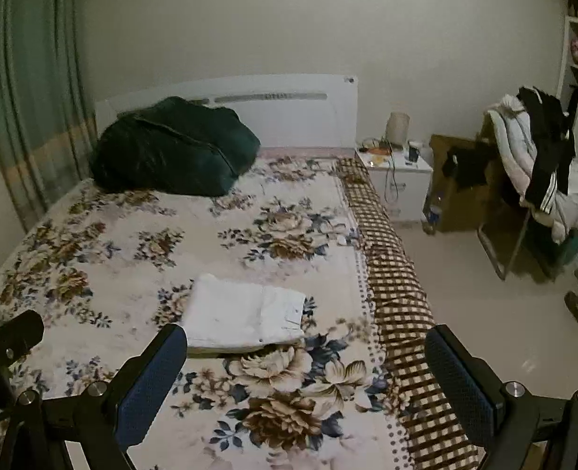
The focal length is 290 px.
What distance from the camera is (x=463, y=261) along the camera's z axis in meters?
1.557

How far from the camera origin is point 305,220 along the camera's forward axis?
1.064 metres

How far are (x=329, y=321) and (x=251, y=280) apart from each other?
257 mm

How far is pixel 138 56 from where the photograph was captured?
1399 millimetres

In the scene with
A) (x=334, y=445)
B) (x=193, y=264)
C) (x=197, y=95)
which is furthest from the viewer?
(x=197, y=95)

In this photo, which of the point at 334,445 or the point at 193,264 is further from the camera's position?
the point at 193,264

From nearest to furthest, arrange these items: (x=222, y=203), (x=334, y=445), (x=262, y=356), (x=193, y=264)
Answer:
(x=334, y=445)
(x=262, y=356)
(x=193, y=264)
(x=222, y=203)

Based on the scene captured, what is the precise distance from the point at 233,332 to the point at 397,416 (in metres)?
0.403

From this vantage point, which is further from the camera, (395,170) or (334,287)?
(395,170)

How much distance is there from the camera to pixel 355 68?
152.2cm

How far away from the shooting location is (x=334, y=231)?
100.1 cm

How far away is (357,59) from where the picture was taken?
148.4 centimetres

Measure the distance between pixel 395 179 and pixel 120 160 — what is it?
148.0cm

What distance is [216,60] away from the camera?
1.467 metres

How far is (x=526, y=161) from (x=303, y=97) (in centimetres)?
133.5

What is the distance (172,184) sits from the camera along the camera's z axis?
1220mm

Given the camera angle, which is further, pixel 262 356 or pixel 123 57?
pixel 123 57

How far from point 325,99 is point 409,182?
708 millimetres

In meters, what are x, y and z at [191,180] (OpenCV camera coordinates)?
(-0.430, -0.239, 1.210)

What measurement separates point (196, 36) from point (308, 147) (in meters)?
1.002

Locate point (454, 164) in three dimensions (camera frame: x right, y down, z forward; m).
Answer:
(0.969, -0.427, 1.475)

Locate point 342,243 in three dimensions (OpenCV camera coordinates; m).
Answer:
(0.176, 0.029, 0.947)

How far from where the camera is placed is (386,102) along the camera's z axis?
1.644m
